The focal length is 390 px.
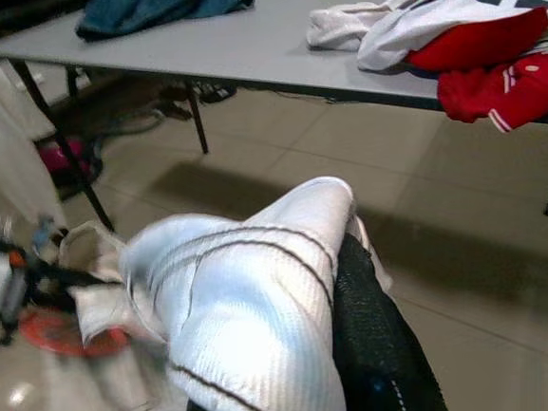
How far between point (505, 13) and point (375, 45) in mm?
146

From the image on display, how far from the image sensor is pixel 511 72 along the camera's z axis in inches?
16.43

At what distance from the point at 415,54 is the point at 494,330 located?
794mm

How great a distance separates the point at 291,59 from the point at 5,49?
3.026ft

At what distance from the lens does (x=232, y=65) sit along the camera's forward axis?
0.640 m

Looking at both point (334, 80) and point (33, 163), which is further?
point (33, 163)

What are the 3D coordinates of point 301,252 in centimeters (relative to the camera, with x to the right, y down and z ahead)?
(0.5, 0.8, 6.4)

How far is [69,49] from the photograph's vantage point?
0.925m

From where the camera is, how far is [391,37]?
1.557ft

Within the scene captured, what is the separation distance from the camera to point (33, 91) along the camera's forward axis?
3.582ft

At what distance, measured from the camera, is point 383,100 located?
0.479 m

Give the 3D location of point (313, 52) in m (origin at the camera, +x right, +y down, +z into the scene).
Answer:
(0.065, -0.251, 0.624)

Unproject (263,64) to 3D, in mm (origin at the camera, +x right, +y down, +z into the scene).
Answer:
(-18, -233, 623)

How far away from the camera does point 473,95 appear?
1.372 ft

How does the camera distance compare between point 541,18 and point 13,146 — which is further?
point 13,146

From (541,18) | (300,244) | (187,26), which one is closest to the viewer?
(300,244)

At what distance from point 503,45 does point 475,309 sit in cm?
79.4

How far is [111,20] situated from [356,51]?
66.2cm

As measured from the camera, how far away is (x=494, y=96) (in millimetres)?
408

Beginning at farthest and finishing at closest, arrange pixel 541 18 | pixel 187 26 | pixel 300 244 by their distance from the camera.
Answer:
pixel 187 26
pixel 541 18
pixel 300 244

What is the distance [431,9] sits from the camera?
46.0 cm

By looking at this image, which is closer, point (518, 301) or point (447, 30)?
point (447, 30)

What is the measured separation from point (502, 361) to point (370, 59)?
805 mm
